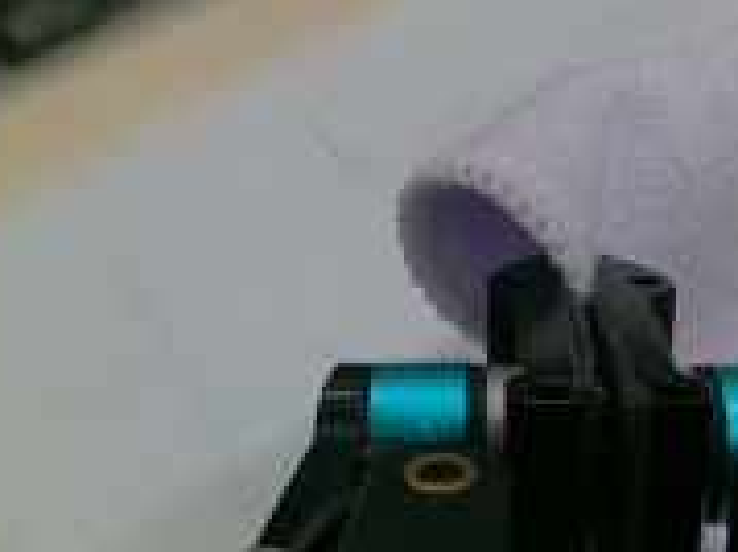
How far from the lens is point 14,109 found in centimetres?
31.6

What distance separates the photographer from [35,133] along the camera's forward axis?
0.306m

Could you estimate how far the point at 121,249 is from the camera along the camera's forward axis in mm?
270

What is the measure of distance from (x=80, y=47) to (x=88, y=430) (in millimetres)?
1152

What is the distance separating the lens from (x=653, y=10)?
0.928ft

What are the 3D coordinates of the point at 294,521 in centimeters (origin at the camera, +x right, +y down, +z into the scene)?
(-0.6, 2.0, 7.4)

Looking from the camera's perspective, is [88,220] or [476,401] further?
[88,220]

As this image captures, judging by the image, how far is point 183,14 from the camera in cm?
32.6

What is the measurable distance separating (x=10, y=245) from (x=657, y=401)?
245 mm

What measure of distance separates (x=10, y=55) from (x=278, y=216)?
1.172 metres

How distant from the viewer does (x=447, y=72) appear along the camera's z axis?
28.4 cm

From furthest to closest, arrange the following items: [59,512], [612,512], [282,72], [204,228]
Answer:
[282,72]
[204,228]
[59,512]
[612,512]

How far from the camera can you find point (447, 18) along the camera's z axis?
29.9 cm

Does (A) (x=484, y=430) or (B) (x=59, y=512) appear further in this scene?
(B) (x=59, y=512)

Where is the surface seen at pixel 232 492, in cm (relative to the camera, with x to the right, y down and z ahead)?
(-3.2, 5.2, 22.0)

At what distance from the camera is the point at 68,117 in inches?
12.11

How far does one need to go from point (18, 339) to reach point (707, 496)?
0.222 metres

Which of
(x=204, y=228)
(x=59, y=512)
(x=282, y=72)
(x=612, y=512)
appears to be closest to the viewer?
(x=612, y=512)

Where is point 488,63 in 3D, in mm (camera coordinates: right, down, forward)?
(39, -68, 283)

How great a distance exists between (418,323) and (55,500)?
9.9cm

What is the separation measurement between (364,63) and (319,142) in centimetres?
3.5

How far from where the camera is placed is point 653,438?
0.074m

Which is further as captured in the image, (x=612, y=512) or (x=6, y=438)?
(x=6, y=438)
